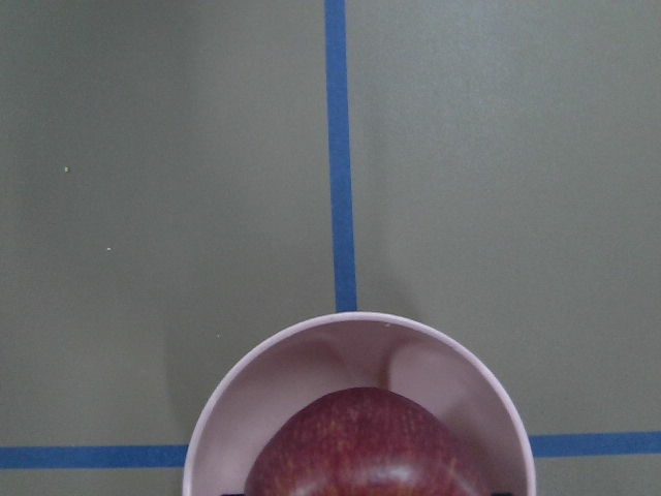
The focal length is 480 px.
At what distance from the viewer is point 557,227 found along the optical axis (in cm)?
22.7

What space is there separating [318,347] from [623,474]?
156 millimetres

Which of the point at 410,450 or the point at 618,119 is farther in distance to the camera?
the point at 618,119

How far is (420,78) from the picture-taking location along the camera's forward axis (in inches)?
9.15

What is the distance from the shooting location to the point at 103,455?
0.22 meters

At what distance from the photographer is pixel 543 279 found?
0.740 ft

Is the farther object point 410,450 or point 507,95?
point 507,95

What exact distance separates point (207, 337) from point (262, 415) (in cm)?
4.9

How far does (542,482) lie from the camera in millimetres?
218

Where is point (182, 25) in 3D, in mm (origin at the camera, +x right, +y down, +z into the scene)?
(-73, -110, 234)

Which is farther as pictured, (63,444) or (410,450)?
(63,444)

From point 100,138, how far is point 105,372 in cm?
11.1

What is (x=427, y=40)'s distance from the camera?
0.766 ft

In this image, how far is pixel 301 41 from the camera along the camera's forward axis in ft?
0.77

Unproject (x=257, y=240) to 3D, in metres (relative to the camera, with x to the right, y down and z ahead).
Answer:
(-0.034, -0.005, 0.227)

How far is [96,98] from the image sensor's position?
0.761ft

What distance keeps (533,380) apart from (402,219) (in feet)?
0.32

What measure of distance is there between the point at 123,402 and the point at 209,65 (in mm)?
165

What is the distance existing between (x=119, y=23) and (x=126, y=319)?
0.474ft

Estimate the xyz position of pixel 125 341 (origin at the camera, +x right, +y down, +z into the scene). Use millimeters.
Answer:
(-96, 43, 224)

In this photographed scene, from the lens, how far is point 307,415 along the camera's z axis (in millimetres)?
174
